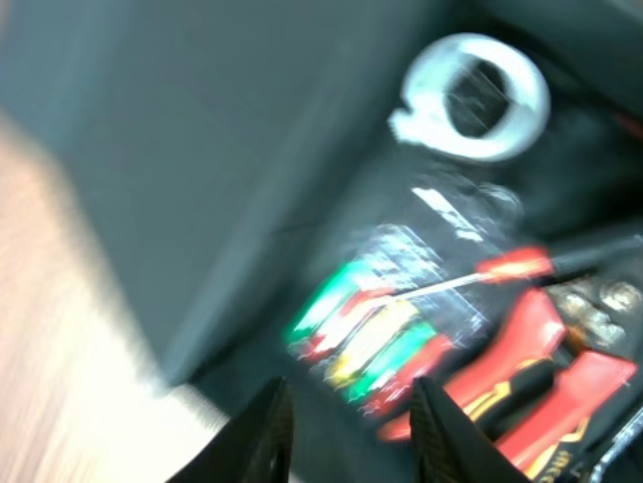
Q1. Please report the distance between the lens and the point at (429, 95). I need it in centimetres. Return JSON.
A1. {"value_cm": 18}

Q2. Where along the depth axis is the point at (229, 175), counting from the camera (centimetres)? Return JSON.
A2. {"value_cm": 24}

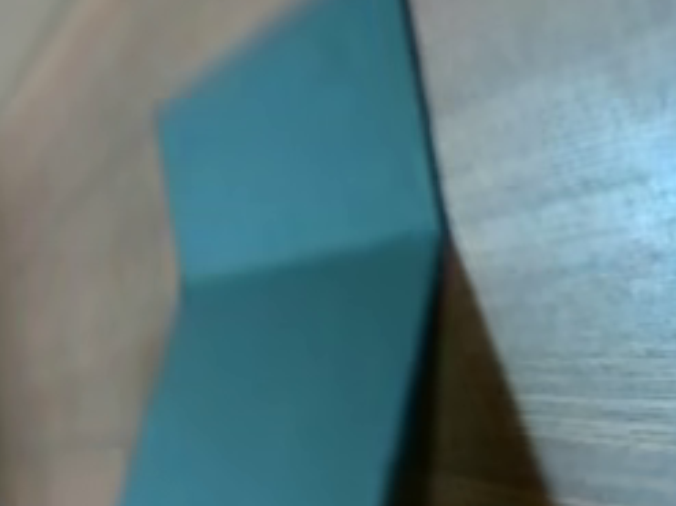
Q3. Please report the distance between the lens and the point at (64, 433). I need it in centimetres. Return JSON.
A3. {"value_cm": 62}

Q4. Where along the depth axis is the point at (258, 220), counting from the camera (centimetres)? Return JSON.
A4. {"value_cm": 32}

